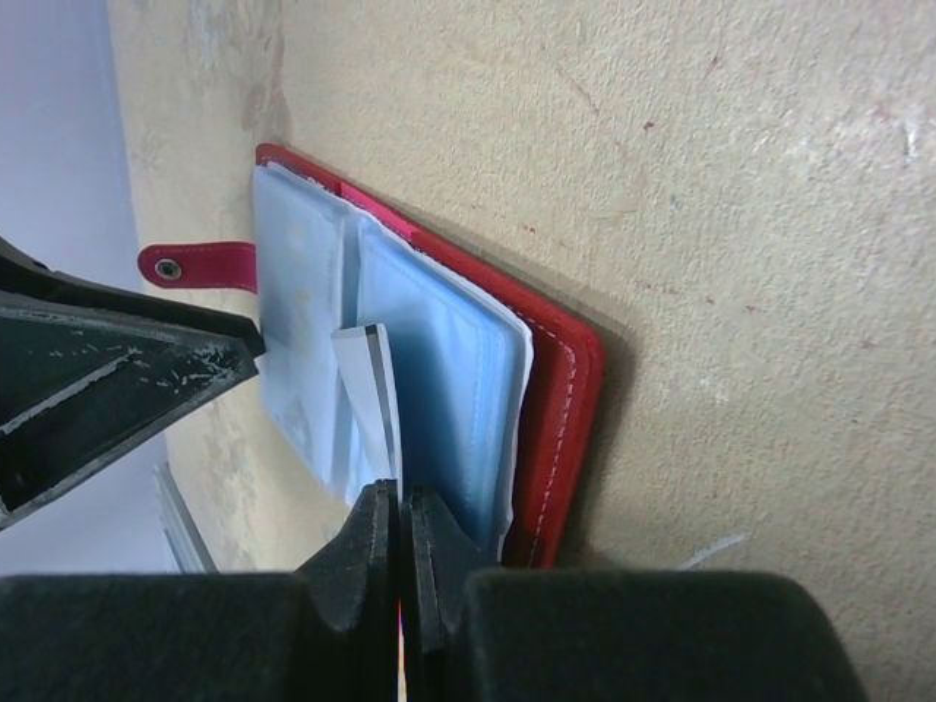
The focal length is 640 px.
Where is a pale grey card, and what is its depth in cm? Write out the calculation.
Location: (370, 380)
Opposite edges: (357, 327), (395, 478)
Span in the image = √((395 - 357)² + (478 - 327)²) = 156 px
True span ≈ 3.6 cm
Depth = focal length · true span / span in the image = 640 · 3.6 / 156 = 14.8 cm
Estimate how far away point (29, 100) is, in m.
0.438
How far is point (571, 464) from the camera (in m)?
0.114
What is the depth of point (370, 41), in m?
0.153
